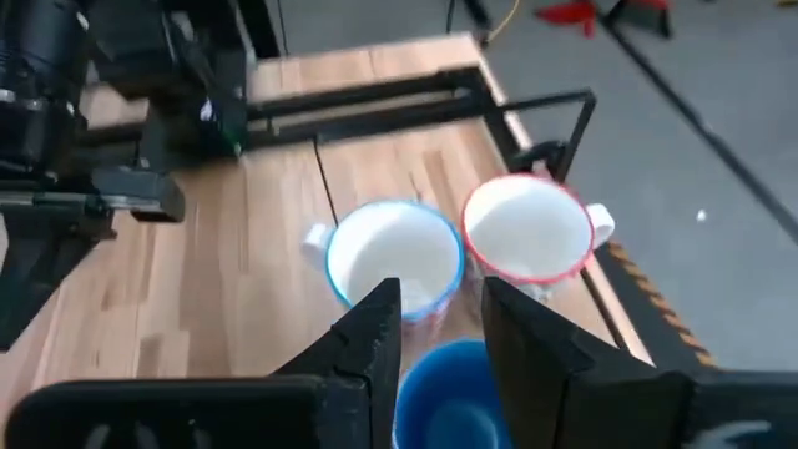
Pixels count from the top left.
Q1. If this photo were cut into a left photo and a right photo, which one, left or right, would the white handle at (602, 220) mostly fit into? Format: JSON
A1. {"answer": "right"}

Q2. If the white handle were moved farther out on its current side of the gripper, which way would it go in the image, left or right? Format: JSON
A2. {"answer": "right"}

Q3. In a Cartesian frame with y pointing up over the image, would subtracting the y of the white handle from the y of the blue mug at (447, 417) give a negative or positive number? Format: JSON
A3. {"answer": "negative"}

